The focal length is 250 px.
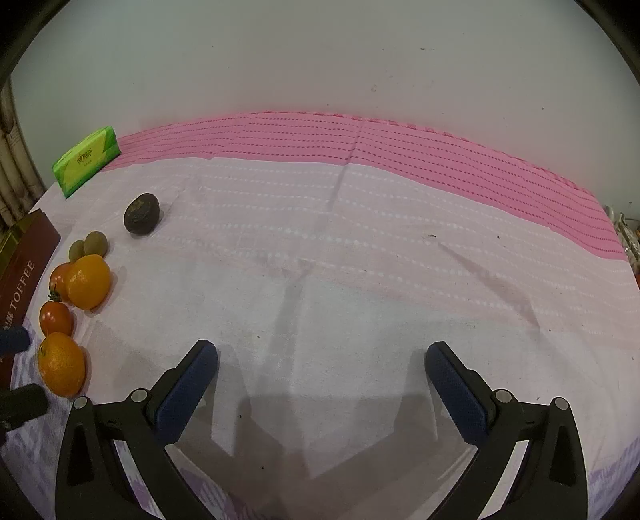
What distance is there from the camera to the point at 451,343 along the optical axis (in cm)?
11.2

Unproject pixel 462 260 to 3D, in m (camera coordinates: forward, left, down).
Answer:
(0.145, -0.094, -0.008)

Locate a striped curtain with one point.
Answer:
(12, 168)

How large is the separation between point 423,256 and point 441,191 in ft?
0.292

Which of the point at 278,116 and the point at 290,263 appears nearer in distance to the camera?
the point at 290,263

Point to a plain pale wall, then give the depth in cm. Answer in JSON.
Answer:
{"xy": [320, 60], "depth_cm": 23.6}

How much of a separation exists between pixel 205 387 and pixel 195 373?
12 mm

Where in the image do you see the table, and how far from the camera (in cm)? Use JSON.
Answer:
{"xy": [360, 280], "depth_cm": 13.5}

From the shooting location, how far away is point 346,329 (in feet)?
0.386

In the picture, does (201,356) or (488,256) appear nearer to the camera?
(201,356)

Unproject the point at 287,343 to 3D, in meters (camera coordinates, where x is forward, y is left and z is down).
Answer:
(0.113, 0.016, 0.034)

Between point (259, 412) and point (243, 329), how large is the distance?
0.042 m

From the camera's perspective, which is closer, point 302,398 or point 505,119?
point 302,398

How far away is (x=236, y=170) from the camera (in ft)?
0.687

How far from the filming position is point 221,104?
304mm

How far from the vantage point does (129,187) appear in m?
0.210

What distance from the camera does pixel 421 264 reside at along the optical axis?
0.465ft

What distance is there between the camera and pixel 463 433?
0.200 feet

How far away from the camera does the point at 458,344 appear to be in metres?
0.111

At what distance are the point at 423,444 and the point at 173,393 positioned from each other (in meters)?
0.104
